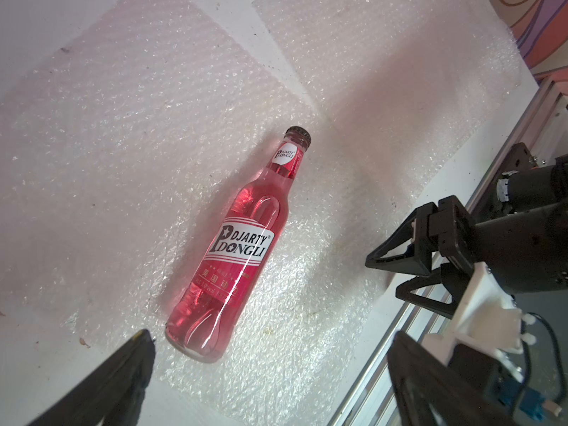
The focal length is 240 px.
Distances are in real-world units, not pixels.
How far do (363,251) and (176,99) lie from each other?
0.264 metres

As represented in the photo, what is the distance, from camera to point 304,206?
10.82 inches

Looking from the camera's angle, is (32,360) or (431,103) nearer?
(32,360)

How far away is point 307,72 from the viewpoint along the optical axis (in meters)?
0.294

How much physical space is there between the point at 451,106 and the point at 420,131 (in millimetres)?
84

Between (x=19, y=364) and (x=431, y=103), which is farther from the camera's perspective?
(x=431, y=103)

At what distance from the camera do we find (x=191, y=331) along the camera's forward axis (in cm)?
17.9

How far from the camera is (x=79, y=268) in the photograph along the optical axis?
0.188 metres

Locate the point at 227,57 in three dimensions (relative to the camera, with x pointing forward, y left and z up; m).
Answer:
(0.255, 0.063, 0.160)

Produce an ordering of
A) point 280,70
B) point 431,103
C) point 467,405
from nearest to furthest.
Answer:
point 467,405 < point 280,70 < point 431,103

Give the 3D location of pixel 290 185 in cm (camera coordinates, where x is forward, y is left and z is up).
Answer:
(23.3, -0.5, 2.6)

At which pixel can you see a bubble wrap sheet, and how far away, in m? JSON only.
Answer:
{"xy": [110, 148], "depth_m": 0.205}

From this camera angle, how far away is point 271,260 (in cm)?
25.4

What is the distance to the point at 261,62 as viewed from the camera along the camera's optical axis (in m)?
0.271

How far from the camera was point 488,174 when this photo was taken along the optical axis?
1.338ft

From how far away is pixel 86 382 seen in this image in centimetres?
6.4

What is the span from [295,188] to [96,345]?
0.754ft

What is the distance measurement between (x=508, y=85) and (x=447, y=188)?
9.79 inches
